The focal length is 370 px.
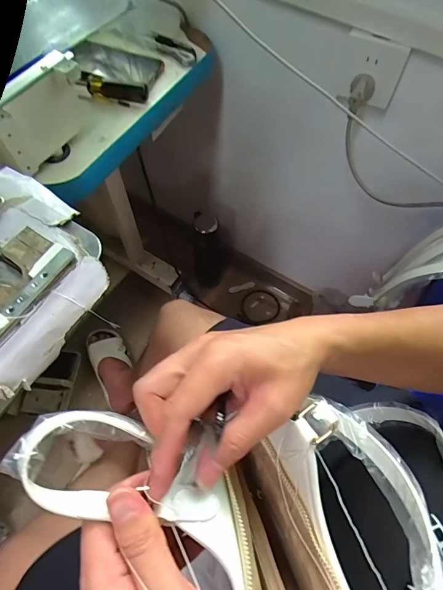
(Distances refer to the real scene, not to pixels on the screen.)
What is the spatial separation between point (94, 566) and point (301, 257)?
91.1 cm

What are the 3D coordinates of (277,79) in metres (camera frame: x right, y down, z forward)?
(0.088, -0.342, 0.592)

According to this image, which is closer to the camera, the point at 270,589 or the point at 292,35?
the point at 270,589

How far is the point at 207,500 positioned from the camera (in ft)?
0.778

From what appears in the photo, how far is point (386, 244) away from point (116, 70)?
2.040ft

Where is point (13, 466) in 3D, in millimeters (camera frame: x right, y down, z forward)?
(-110, 91, 197)

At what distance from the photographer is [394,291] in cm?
63.0

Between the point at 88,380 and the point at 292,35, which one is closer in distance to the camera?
the point at 292,35

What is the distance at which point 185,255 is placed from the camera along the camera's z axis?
3.748 feet

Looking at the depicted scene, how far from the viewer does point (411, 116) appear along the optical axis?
1.922 feet

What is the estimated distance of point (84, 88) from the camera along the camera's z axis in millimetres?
562

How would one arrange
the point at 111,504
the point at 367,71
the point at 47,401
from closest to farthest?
the point at 111,504, the point at 367,71, the point at 47,401

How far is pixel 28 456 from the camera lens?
0.199 metres

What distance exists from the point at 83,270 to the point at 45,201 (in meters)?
0.091

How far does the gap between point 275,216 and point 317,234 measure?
117mm

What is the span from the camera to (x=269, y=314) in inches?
46.15

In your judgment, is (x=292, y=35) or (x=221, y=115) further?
(x=221, y=115)

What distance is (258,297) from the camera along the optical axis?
1.199 meters

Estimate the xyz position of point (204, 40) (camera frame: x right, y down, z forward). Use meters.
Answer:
(-0.029, -0.441, 0.647)

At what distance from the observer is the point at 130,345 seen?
3.768 ft

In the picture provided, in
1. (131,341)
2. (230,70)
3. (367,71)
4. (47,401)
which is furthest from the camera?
(131,341)

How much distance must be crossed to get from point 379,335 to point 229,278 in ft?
3.028

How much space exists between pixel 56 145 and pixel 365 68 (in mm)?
452
